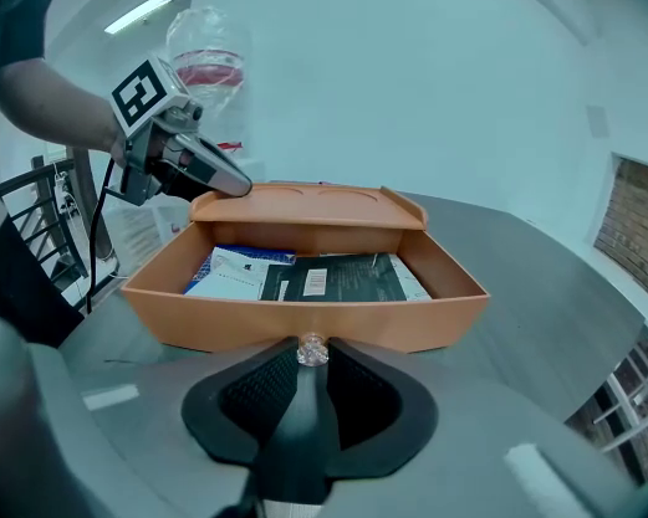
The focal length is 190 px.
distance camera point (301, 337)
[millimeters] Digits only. 109
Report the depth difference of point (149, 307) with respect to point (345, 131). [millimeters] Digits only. -510
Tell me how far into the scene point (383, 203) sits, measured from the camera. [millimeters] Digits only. 228
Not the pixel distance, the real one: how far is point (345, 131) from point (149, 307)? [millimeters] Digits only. 748
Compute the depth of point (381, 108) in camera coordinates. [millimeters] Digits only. 555
